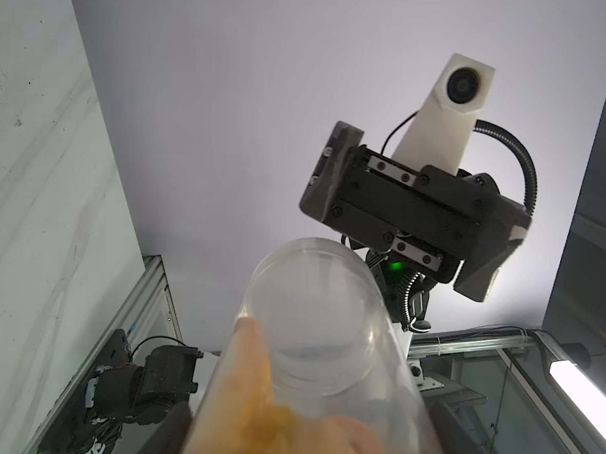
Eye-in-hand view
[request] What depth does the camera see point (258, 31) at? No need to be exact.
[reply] The depth is 611 mm.
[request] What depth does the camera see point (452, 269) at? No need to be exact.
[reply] The depth is 250 mm.
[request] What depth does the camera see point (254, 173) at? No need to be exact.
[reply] The depth is 713 mm.
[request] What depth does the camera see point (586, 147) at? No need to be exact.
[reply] The depth is 706 mm.
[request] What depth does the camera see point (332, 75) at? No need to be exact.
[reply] The depth is 641 mm.
